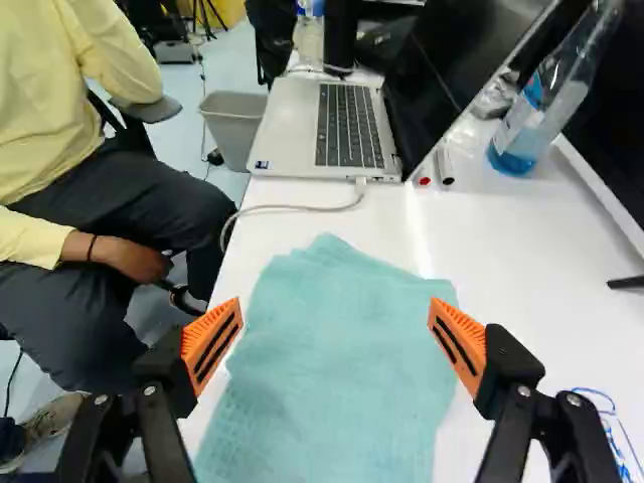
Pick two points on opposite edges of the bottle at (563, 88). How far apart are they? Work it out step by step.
Physical span ≈ 7.3 cm
Opposite edges: (535, 69), (583, 101)
Span in the image = √((583 - 535)² + (101 - 69)²) = 58 px
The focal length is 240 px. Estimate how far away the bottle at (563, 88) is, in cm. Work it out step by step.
Distance = focal length × physical span / span in the image = 240 × 7.3 / 58 = 30.2 cm
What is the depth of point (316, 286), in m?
0.232
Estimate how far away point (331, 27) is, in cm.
49.4
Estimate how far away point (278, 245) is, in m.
0.280
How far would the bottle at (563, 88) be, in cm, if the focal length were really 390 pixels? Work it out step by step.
Distance = focal length × physical span / span in the image = 390 × 7.3 / 58 = 49.1 cm
